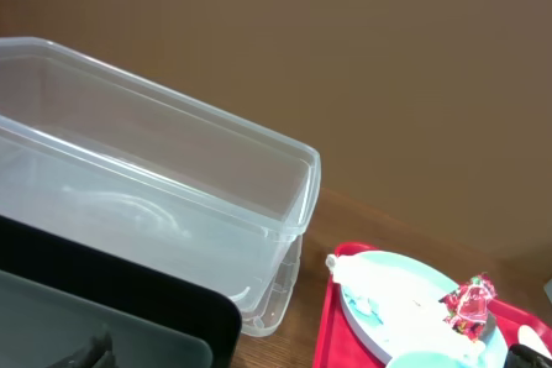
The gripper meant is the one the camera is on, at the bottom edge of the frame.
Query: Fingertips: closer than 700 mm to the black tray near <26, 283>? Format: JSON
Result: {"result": true}
